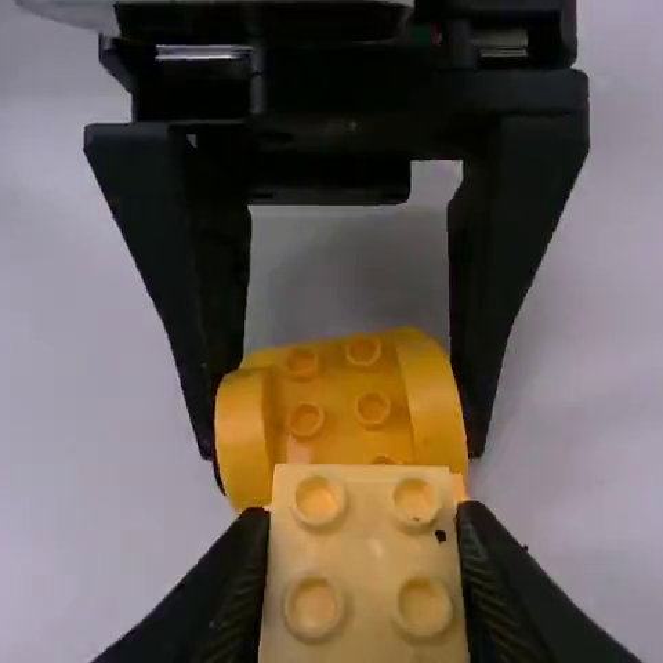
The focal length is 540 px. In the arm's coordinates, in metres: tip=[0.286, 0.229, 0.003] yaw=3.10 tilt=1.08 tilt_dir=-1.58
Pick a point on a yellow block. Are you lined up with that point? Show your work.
Yellow block: at (365, 580)
Spot straight below the gripper: (368, 536)
Error right in the picture ≈ -0.001 m
Error up in the picture ≈ -0.008 m
Picture right, in the arm's axes = (cos(yaw), sin(yaw)) = (cos(3.10), sin(3.10)) = (-0.999, 0.042)
Picture up, in the arm's axes = (-sin(yaw), cos(yaw)) = (-0.042, -0.999)
Move = error right * picture right + error up * picture up = -0.001 * (-0.999, 0.042) + (-0.008) * (-0.042, -0.999) = (0.001, 0.008) m
New position = tip + move = (0.286, 0.229) + (0.001, 0.008) = (0.287, 0.237) m
Length of the move = sqrt(0.001^2 + 0.008^2) = 0.008 m
Lined up (within 0.02 m)? 0.008 < 0.02, so yes
